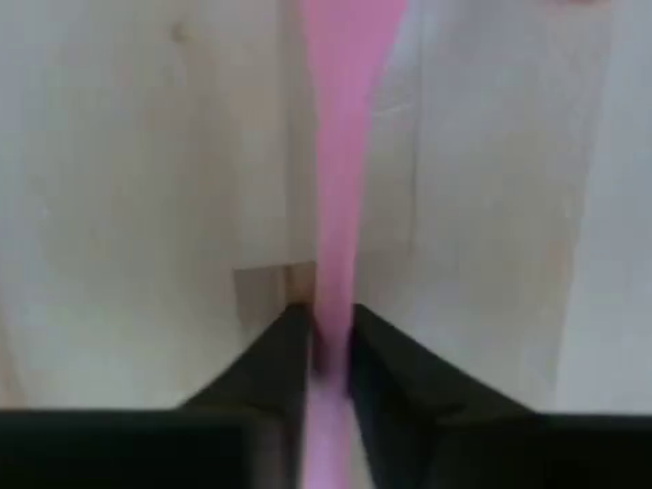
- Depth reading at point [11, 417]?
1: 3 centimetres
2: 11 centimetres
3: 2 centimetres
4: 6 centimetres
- 1
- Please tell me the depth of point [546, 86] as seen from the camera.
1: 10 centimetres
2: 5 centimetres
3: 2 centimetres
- 1
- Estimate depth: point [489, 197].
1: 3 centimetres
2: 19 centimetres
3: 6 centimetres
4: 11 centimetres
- 4
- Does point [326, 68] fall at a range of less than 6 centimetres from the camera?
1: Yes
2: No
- 2
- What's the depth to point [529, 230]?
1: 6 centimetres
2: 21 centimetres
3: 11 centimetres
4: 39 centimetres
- 3
